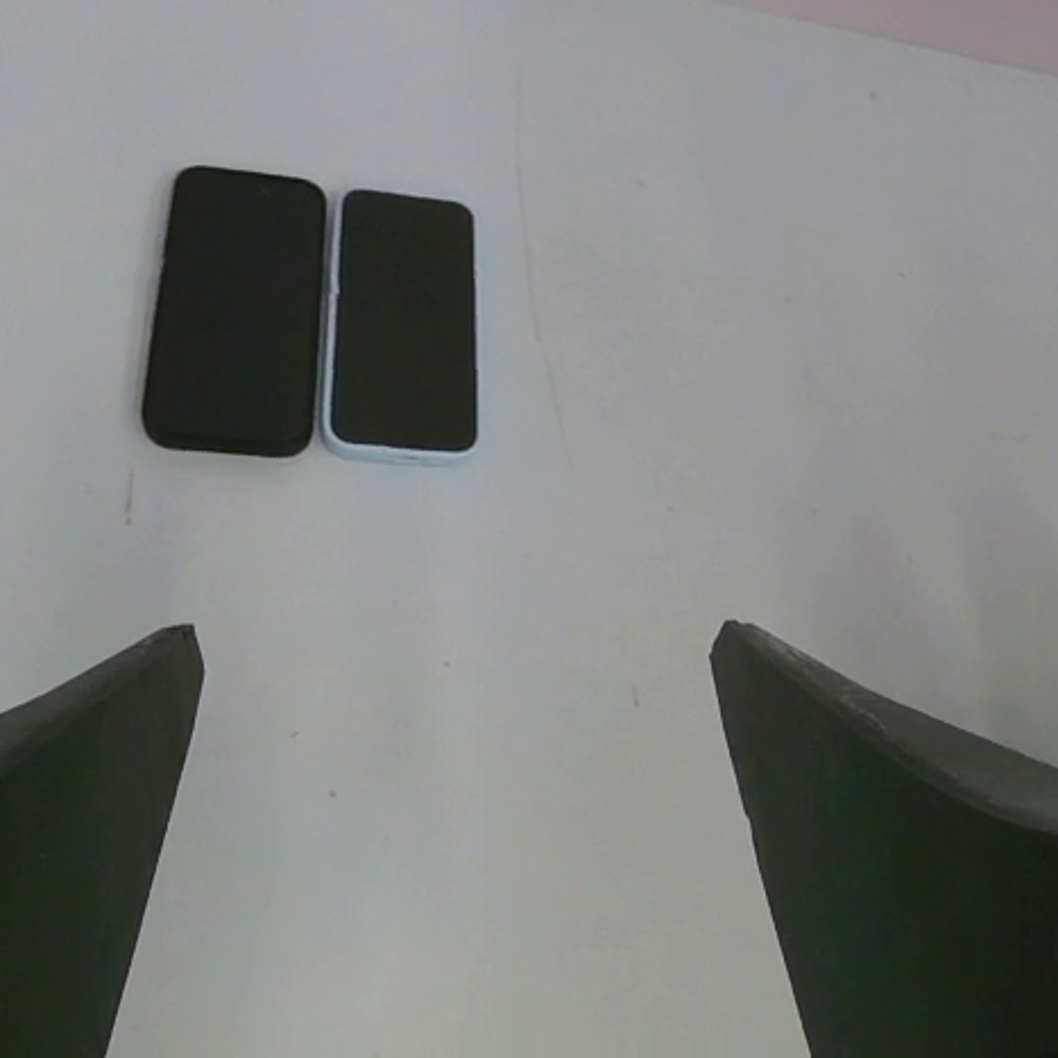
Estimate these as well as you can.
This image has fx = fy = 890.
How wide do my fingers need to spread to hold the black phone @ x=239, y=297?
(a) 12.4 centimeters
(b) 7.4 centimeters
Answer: b
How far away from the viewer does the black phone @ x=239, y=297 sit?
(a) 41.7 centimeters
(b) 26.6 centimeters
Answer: a
